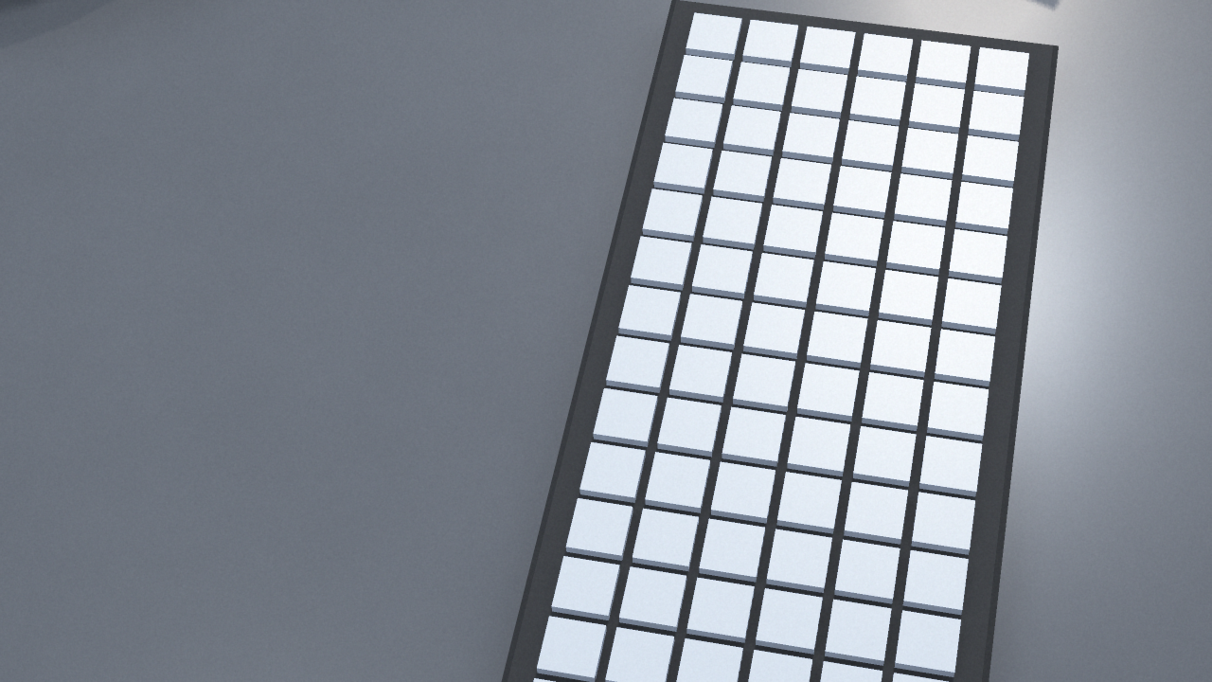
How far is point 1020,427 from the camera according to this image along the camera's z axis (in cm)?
63.0

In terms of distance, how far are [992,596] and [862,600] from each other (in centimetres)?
3.6

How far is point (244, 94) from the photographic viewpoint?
0.717m

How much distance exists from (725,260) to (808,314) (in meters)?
0.031

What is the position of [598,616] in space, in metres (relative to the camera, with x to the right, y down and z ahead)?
(-0.002, 0.076, 0.583)

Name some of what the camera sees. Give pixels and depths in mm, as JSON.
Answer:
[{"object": "keyboard", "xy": [800, 363], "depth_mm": 630}]

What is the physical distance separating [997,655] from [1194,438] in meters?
0.095

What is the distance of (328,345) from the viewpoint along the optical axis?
25.88 inches

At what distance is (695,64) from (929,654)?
222mm

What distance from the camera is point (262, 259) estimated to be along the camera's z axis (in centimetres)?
67.7

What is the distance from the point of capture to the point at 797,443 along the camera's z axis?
611mm

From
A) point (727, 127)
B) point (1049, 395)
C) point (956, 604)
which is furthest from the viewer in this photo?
point (727, 127)

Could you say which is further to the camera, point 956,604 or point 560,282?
point 560,282

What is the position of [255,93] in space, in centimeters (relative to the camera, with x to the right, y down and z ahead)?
(-11.9, -8.4, 71.7)

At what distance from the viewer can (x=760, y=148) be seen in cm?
67.3

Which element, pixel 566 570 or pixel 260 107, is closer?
pixel 566 570

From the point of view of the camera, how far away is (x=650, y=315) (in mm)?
638

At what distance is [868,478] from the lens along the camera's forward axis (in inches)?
23.83
